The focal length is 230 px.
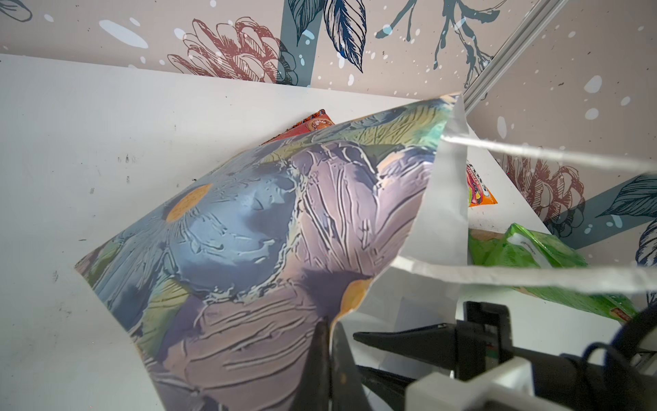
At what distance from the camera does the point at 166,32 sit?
16.97 inches

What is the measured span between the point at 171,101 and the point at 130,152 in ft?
0.419

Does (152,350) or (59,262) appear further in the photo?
(59,262)

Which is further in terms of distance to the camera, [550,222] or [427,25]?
[550,222]

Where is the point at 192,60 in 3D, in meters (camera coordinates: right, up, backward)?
(-0.278, 0.273, -0.477)

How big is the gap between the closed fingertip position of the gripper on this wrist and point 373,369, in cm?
12.1

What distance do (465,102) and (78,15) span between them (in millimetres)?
989

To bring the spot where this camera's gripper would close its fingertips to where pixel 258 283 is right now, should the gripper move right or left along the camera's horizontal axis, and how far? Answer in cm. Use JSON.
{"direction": "left", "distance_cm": 3.0}

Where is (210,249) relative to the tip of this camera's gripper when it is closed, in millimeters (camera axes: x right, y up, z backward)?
(-56, 29, -16)

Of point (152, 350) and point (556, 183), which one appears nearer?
point (152, 350)

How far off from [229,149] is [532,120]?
2.617 feet

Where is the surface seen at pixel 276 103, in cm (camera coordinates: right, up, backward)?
(-11.3, 20.3, -51.6)

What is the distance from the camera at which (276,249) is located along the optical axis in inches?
4.20

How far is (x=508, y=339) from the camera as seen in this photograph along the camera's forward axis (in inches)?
5.36

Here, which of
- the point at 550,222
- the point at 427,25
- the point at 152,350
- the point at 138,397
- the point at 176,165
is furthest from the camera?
the point at 550,222

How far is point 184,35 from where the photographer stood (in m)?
0.444

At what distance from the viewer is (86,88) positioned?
38.9 cm

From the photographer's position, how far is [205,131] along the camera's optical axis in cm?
41.8

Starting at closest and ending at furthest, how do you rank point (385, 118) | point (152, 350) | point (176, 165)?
1. point (152, 350)
2. point (385, 118)
3. point (176, 165)

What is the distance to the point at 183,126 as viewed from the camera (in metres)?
0.408

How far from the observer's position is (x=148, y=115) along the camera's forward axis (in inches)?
15.68

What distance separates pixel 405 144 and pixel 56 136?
1.599 ft

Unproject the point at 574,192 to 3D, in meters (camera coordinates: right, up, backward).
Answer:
(0.623, 0.020, -0.580)

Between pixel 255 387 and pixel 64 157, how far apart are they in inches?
17.03

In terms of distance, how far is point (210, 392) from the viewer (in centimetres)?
8.5

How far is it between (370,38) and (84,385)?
2.354ft

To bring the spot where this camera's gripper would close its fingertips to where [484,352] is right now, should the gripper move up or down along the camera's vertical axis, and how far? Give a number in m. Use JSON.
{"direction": "down", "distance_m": 0.034}
